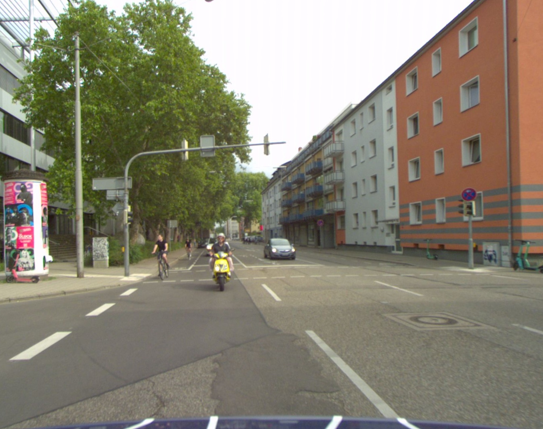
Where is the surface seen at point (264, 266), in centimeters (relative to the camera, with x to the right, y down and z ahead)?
(-57, 316, 2195)

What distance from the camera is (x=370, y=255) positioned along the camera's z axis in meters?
31.2

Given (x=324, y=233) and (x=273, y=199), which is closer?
(x=324, y=233)

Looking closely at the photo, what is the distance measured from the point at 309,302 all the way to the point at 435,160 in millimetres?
16053

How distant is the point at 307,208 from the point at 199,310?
43.5 metres

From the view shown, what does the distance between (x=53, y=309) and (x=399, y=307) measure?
28.0ft

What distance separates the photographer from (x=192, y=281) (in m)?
13.8

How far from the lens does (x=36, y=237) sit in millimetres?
12313

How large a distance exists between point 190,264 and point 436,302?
54.0 ft

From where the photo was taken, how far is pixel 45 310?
27.3ft

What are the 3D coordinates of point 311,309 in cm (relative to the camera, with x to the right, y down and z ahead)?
(88, 230, 899)

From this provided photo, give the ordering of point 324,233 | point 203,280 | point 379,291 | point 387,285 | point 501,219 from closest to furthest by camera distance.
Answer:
point 379,291, point 387,285, point 203,280, point 501,219, point 324,233

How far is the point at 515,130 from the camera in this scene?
17195mm

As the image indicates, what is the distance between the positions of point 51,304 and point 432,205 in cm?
2059

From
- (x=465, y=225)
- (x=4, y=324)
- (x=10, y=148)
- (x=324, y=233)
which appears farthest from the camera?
(x=324, y=233)

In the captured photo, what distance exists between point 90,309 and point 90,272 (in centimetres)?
949

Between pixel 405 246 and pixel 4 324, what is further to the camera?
pixel 405 246

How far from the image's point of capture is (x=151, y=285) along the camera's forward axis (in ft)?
42.2

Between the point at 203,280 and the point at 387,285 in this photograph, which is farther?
the point at 203,280

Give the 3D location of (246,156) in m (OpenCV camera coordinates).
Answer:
(-2.30, -4.69, 30.17)

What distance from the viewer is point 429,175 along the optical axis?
914 inches

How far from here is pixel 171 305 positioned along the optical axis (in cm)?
872

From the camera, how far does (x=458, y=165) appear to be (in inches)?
814
